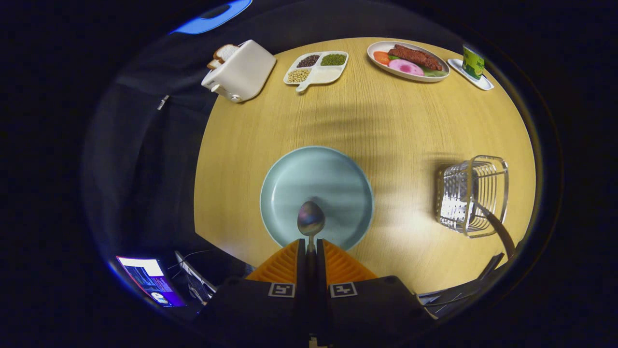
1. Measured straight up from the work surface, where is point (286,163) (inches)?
0.9 inches
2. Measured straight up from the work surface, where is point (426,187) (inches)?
0.0 inches
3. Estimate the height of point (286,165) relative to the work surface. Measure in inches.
0.7 inches
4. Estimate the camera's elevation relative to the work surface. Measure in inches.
10.3 inches
